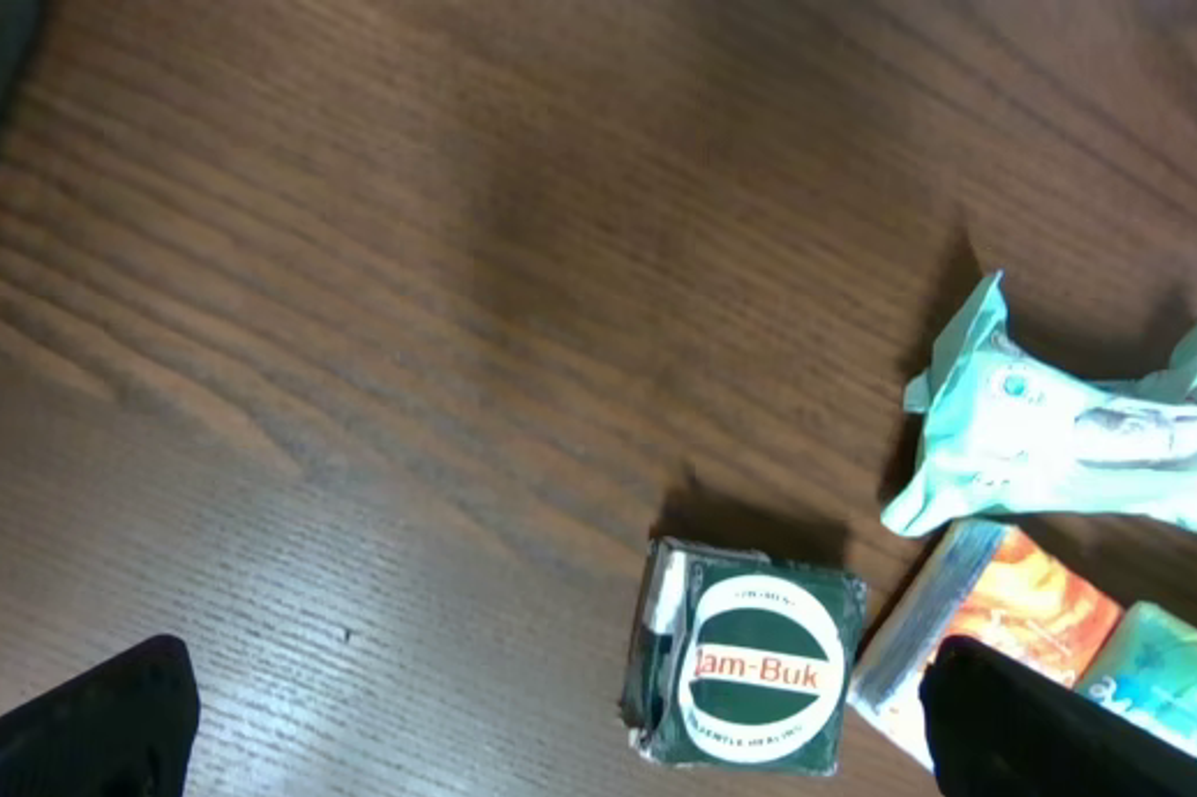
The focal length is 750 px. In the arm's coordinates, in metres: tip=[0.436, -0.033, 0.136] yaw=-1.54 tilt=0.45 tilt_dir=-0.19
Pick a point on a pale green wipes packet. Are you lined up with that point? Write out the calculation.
Pale green wipes packet: at (1047, 440)
Going straight down, the gripper lands at: (500, 515)
Gap right in the image ≈ 0.154 m
Gap up in the image ≈ 0.027 m
Image right, in the arm's axes = (cos(yaw), sin(yaw)) = (cos(-1.54), sin(-1.54)) = (0.031, -1.000)
Image up, in the arm's axes = (-sin(yaw), cos(yaw)) = (1.000, 0.031)
Move = gap right · image right + gap up · image up = 0.154 · (0.031, -1.000) + 0.027 · (1.000, 0.031) = (0.032, -0.153) m
Goal = tip + move = (0.436, -0.033) + (0.032, -0.153) = (0.468, -0.186) m
Distance to move = √(0.032² + (-0.153)²) = 0.156 m
Lined up (within 0.02 m)? 0.156 ≥ 0.02, so no
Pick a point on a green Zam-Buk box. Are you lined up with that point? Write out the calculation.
Green Zam-Buk box: at (745, 636)
Going straight down, the gripper lands at: (500, 515)
Gap right in the image ≈ 0.070 m
Gap up in the image ≈ -0.031 m
Image right, in the arm's axes = (cos(yaw), sin(yaw)) = (cos(-1.54), sin(-1.54)) = (0.031, -1.000)
Image up, in the arm's axes = (-sin(yaw), cos(yaw)) = (1.000, 0.031)
Move = gap right · image right + gap up · image up = 0.070 · (0.031, -1.000) + (-0.031) · (1.000, 0.031) = (-0.029, -0.071) m
Goal = tip + move = (0.436, -0.033) + (-0.029, -0.071) = (0.407, -0.104) m
Distance to move = √((-0.029)² + (-0.071)²) = 0.077 m
Lined up (within 0.02 m)? 0.077 ≥ 0.02, so no
